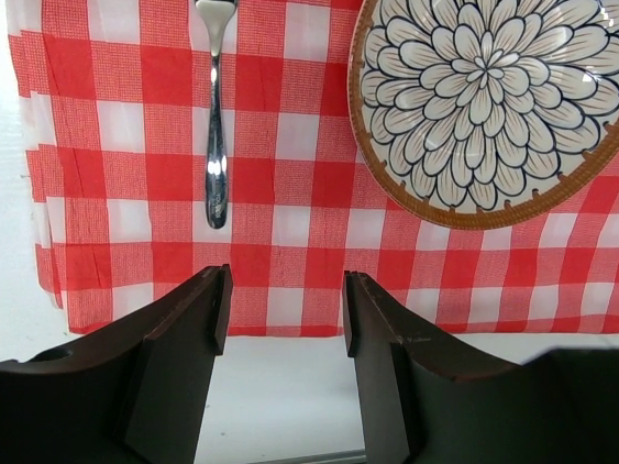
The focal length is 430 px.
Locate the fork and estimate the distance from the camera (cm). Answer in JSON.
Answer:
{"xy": [214, 106], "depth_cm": 26.3}

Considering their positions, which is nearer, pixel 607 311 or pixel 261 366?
pixel 261 366

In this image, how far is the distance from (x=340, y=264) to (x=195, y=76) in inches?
6.50

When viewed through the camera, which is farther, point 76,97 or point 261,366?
point 261,366

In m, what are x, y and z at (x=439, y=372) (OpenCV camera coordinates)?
(0.019, 0.020, 0.062)

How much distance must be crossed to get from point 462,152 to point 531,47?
0.256ft

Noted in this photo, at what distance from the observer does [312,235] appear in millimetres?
316

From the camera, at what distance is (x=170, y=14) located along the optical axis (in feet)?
0.791

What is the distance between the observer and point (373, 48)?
251 mm

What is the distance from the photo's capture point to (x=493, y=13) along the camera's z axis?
268 millimetres

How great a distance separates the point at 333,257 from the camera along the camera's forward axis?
0.325 m

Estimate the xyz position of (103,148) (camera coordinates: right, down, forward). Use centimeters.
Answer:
(-12.8, -5.2, 26.5)

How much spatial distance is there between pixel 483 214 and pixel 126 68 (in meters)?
0.248

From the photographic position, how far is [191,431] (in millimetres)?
112

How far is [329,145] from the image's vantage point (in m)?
0.291

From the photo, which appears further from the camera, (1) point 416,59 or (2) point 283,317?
(2) point 283,317

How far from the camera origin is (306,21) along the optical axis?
0.255 metres

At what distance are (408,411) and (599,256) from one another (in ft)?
1.274
